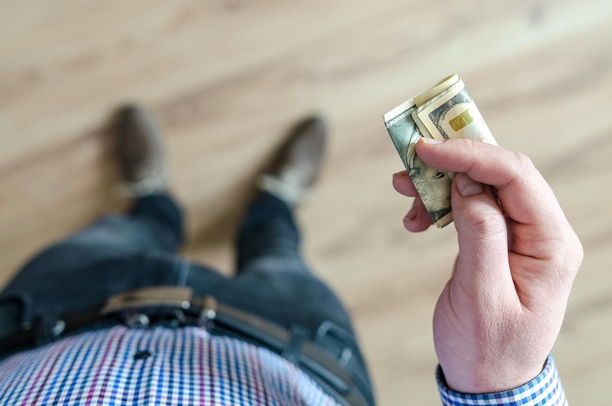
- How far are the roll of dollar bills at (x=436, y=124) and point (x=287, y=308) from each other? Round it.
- About 9 inches
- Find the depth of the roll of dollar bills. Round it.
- About 12 inches
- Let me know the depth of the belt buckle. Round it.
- About 16 inches
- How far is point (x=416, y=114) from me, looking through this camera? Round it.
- About 12 inches
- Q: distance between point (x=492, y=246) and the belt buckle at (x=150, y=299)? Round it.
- About 10 inches
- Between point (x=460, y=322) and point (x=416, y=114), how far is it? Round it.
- About 5 inches
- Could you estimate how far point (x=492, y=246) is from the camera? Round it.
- About 11 inches
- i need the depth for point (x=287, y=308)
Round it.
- About 18 inches
